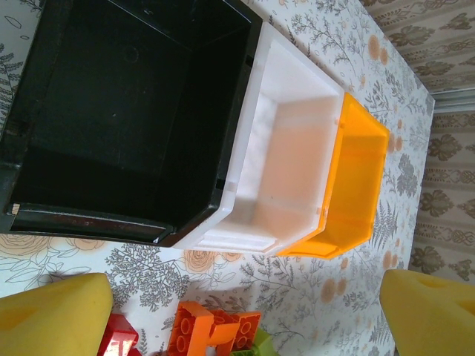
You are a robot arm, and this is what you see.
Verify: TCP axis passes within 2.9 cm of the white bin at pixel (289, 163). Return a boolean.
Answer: false
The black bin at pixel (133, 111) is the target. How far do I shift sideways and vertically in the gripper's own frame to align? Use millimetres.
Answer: You'd move 86 mm to the left and 20 mm up.
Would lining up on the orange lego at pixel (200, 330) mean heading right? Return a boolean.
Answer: false
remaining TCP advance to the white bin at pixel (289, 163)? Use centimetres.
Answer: Approximately 21.6 cm.
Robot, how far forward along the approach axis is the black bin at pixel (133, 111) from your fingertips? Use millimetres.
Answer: Approx. 158 mm.
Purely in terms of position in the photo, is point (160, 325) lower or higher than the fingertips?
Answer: Point (160, 325) is lower in the photo.
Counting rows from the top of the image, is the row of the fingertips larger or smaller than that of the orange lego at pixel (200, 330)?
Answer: The row number is smaller for the fingertips.
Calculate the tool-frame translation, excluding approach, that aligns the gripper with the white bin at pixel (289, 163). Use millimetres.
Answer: In the gripper's frame, pointing the fingers straight at the white bin at pixel (289, 163) calls for a shift of 50 mm to the right and 49 mm down.
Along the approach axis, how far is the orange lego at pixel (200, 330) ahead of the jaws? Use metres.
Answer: 0.100 m or so.
